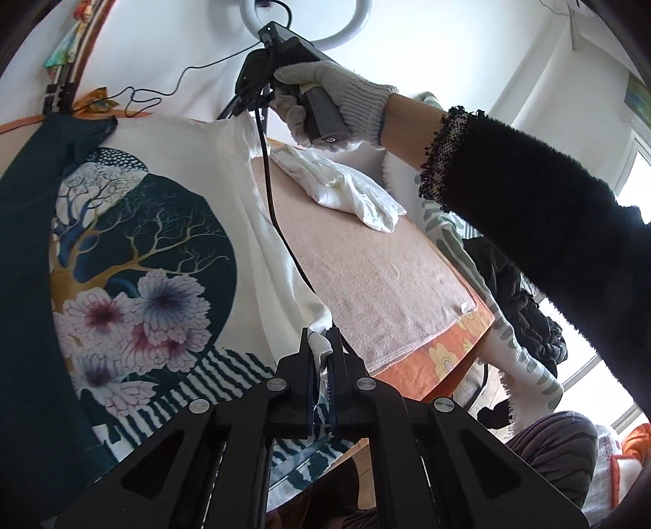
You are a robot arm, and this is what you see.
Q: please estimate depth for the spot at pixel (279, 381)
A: 7.8 cm
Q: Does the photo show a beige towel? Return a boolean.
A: true
